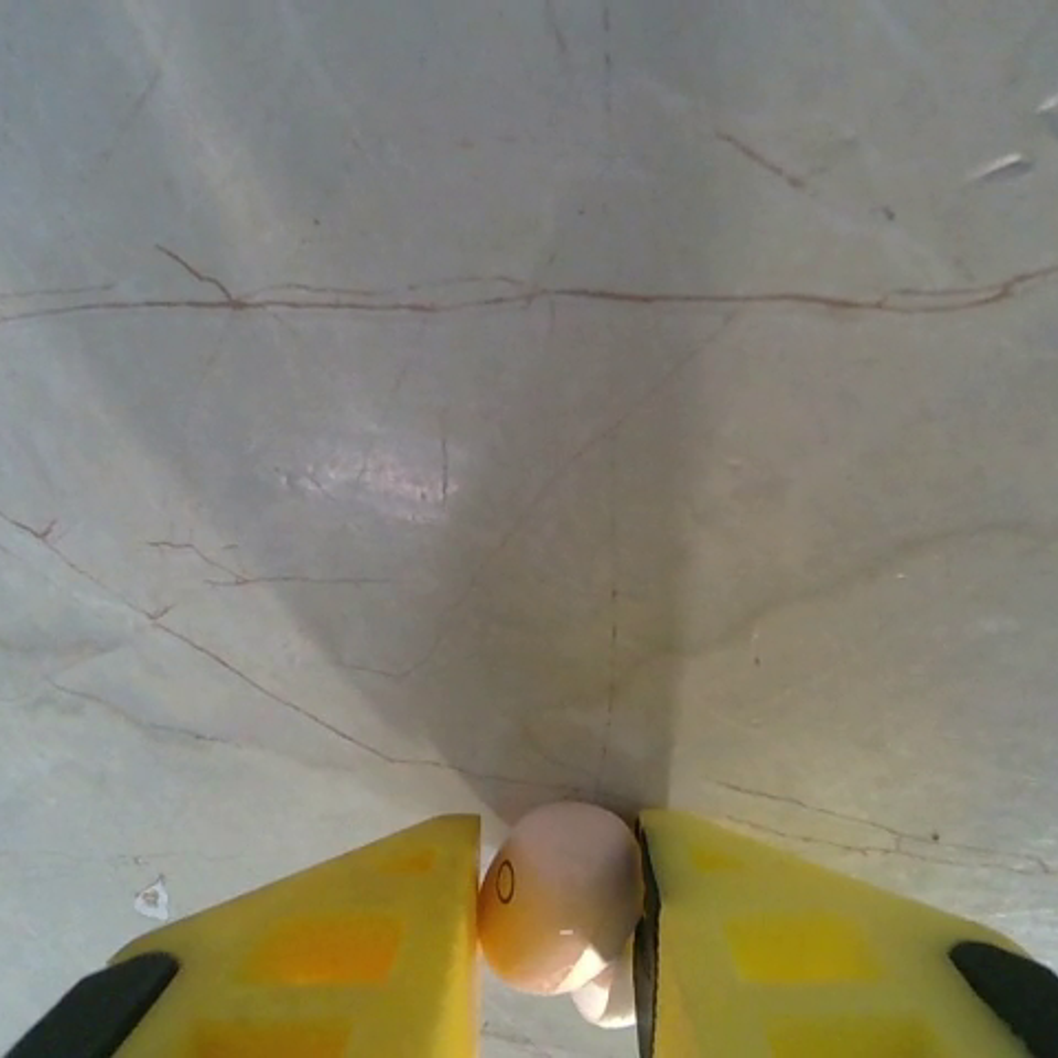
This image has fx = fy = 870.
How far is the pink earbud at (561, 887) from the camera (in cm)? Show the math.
True size ~ 1.8 cm
Edges: (553, 994), (569, 801)
Size in the image = sqrt((569 - 553)**2 + (994 - 801)**2) = 194 px
Distance = focal length * true size / size in the image = 870 * 1.8 / 194 = 8.1 cm
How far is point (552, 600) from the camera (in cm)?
8.0
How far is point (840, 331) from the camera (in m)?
0.063
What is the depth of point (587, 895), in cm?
8.1
